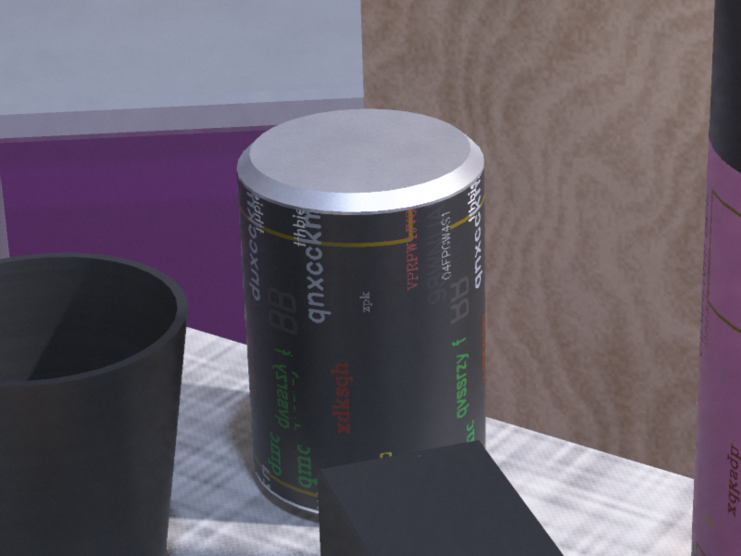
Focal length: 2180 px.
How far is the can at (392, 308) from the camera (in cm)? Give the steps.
True size ~ 7.2 cm
Opposite edges: (245, 317), (484, 303)
Size in the image = sqrt((484 - 245)**2 + (317 - 303)**2) = 239 px
Distance from the camera = focal length * true size / size in the image = 2180 * 7.2 / 239 = 65.7 cm
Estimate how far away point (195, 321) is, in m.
2.272
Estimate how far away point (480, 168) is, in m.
0.645
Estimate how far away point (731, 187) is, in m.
0.518
